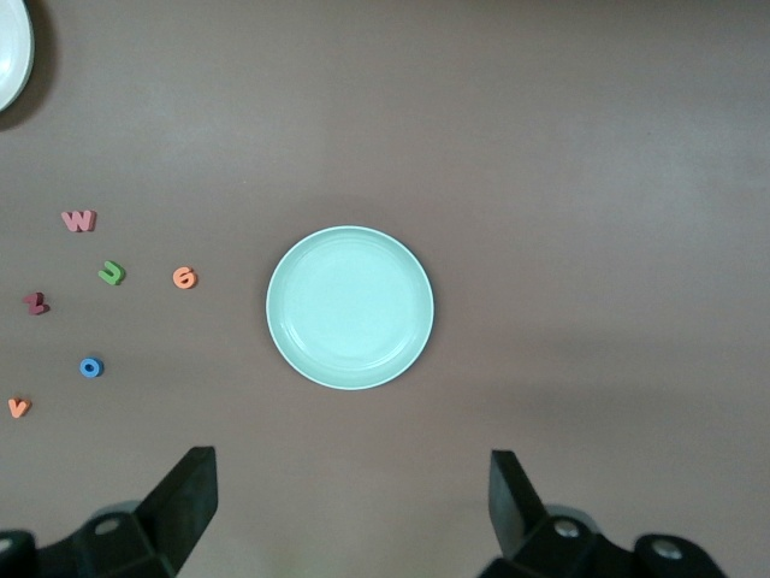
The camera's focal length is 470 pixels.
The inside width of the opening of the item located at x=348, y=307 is 18.8 cm.
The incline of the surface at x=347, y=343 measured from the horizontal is 1 deg.
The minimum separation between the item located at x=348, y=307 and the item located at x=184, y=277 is 9.4 cm.
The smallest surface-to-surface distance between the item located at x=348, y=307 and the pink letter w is 22.9 cm.
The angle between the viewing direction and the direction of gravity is 9 deg.
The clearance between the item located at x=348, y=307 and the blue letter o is 23.1 cm.
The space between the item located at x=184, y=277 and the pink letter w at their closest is 11.2 cm.
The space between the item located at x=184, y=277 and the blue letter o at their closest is 14.7 cm.
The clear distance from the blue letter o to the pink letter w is 15.9 cm.
